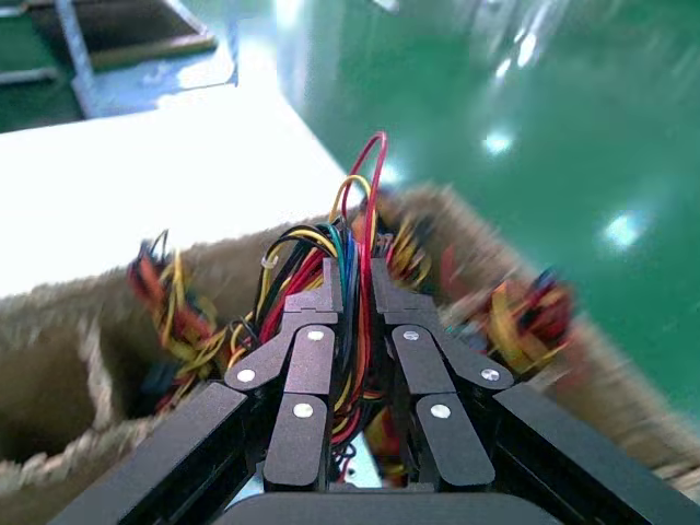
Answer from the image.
Range to the spot at pixel (665, 174) in m?
Answer:
Looking through the camera, the spot at pixel (665, 174) is about 1.81 m away.
Range to the spot at pixel (368, 55) in m?
Answer:
Looking through the camera, the spot at pixel (368, 55) is about 2.36 m away.
Range to the spot at pixel (632, 317) in m?
Answer:
Looking through the camera, the spot at pixel (632, 317) is about 1.35 m away.
Range to the spot at pixel (148, 289) in m?
Answer:
Looking through the camera, the spot at pixel (148, 289) is about 0.27 m away.
